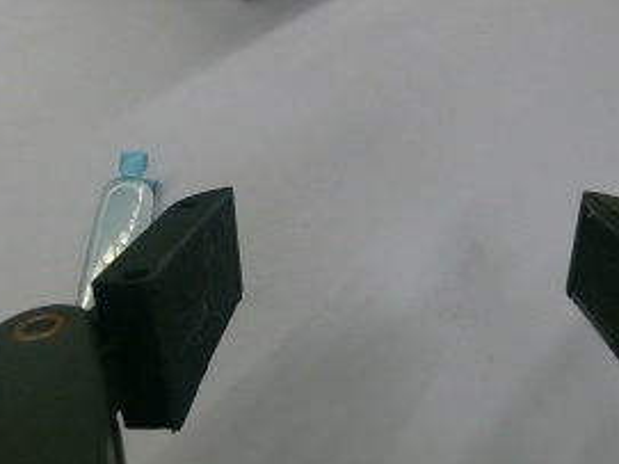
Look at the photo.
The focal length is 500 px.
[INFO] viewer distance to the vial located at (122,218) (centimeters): 15.5
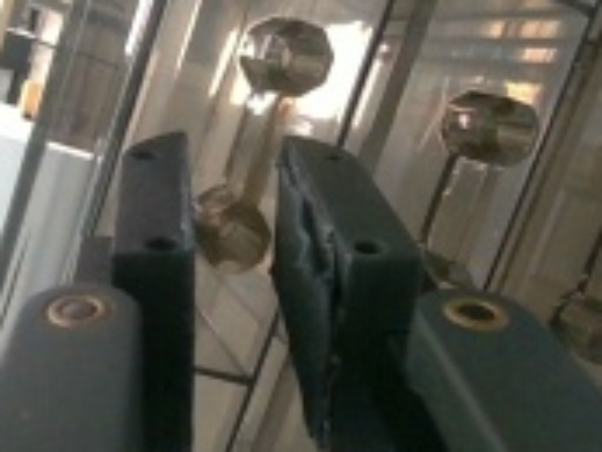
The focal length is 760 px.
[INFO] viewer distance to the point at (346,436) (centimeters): 8.8
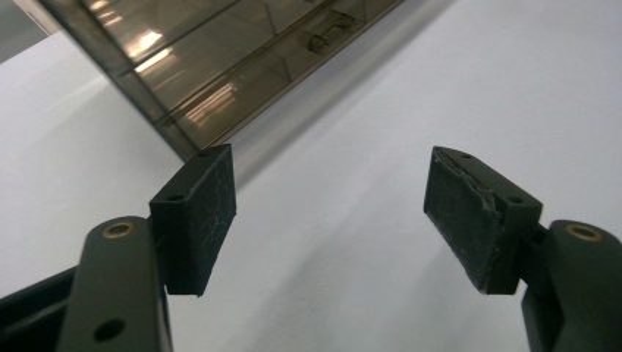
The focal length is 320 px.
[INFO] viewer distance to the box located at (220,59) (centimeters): 16.1
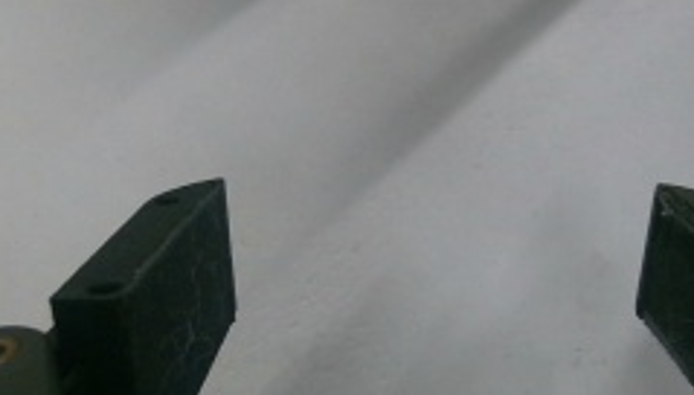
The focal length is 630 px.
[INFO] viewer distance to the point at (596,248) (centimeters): 12.9
